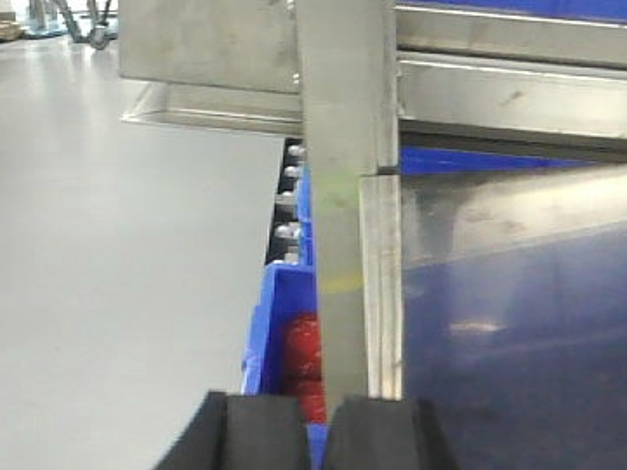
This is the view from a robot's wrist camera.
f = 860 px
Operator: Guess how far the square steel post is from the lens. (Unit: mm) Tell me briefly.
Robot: 555 millimetres from the camera.
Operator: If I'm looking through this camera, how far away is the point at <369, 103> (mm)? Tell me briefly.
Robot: About 567 millimetres.
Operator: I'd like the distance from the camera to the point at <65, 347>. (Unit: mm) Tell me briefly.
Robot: The point at <65, 347> sits about 1642 millimetres away.
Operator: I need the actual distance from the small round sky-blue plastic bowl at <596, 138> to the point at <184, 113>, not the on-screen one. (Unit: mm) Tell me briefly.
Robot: I can't see the small round sky-blue plastic bowl here.
